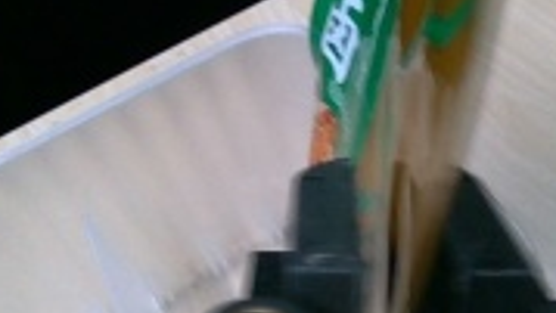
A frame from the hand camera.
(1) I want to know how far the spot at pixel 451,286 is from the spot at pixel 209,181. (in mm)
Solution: 186 millimeters
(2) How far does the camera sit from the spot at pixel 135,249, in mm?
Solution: 259 millimeters
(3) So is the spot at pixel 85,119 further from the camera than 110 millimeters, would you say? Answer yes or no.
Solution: yes
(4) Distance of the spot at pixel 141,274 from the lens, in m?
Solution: 0.267 meters
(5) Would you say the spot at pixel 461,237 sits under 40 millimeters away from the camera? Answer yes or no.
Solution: no
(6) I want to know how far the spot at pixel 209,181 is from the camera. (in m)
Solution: 0.256 meters
